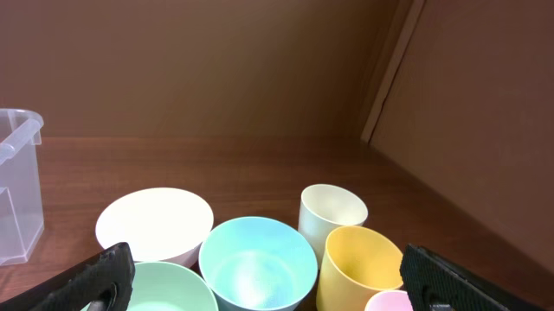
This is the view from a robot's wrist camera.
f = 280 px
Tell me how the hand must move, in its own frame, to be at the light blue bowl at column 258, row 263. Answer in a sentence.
The gripper should go 2.0 cm left, 18.4 cm down and 17.6 cm forward.
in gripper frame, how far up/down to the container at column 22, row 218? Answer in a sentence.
In the end effector's frame, the vertical correction needed to align with the container at column 22, row 218 is 10.1 cm down.
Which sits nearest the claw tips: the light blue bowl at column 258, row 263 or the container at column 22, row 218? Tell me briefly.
The nearer one: the light blue bowl.
